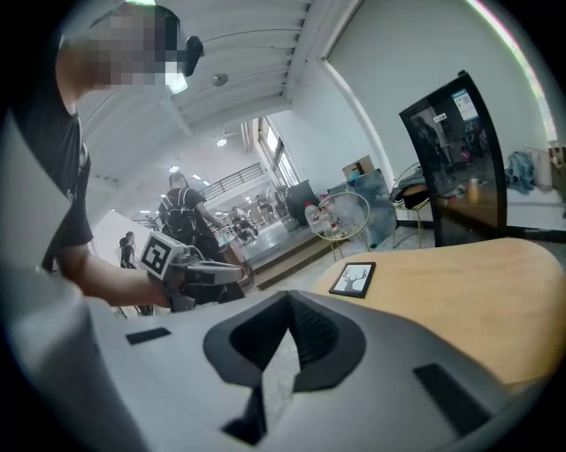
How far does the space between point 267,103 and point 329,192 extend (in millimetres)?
2135

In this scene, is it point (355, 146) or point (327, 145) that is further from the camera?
point (327, 145)

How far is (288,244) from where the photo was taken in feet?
7.64

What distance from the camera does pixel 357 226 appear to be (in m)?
1.48

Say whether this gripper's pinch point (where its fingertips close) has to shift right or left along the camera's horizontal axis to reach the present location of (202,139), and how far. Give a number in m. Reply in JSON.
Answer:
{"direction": "left", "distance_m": 1.544}

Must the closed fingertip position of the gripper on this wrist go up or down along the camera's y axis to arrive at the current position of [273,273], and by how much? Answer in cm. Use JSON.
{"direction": "down", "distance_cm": 61.9}

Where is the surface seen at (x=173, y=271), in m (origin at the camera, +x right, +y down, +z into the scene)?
(-0.180, 0.073, 0.164)

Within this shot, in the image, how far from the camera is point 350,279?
1.718ft

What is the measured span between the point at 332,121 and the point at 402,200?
1502 millimetres

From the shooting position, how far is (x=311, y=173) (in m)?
2.95

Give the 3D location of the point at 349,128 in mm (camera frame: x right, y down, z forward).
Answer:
(803, -1272, 1423)

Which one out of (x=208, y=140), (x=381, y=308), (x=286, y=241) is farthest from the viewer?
(x=208, y=140)

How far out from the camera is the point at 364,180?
1282 mm

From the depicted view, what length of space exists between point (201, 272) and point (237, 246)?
2076 mm

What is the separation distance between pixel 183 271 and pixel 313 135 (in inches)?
107.16

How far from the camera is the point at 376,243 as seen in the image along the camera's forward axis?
137.1cm

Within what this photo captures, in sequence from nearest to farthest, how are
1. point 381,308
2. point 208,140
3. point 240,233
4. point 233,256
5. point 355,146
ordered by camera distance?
point 381,308
point 355,146
point 233,256
point 240,233
point 208,140

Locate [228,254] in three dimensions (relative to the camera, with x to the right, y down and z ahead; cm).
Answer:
(-87.2, 43.1, 182.2)

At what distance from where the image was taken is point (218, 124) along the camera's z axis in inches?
73.01

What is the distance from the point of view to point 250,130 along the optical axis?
5.36m

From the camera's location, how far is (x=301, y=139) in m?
2.60

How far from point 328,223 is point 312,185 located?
5.495ft

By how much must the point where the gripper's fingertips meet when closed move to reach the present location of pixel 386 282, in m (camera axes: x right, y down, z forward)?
(0.381, 0.163, 0.309)

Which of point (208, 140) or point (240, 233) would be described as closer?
point (240, 233)

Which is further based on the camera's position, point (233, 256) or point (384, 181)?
point (233, 256)

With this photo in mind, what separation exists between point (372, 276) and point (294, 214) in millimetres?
2218

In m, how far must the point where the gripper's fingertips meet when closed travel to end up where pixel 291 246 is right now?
2.08
